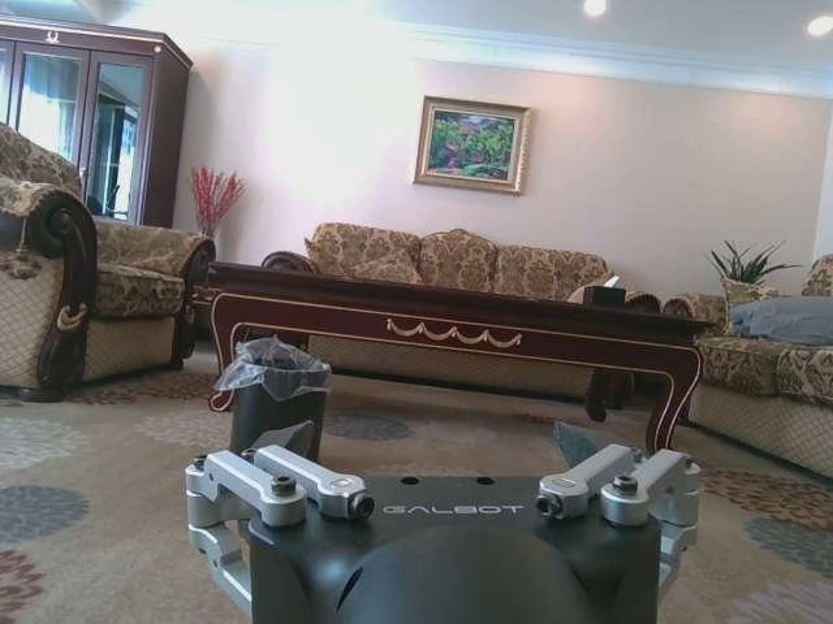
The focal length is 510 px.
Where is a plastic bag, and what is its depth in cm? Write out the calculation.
Pixel: (293, 376)
Edge pixels: (233, 361), (328, 377)
Apparent size = √((328 − 233)² + (377 − 361)²) = 96 px
Real size ≈ 22.3 cm
Distance = focal length × real size / apparent size = 510 × 22.3 / 96 = 118.5 cm
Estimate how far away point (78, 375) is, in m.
1.718
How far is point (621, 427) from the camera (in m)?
2.320
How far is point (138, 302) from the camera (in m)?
1.935
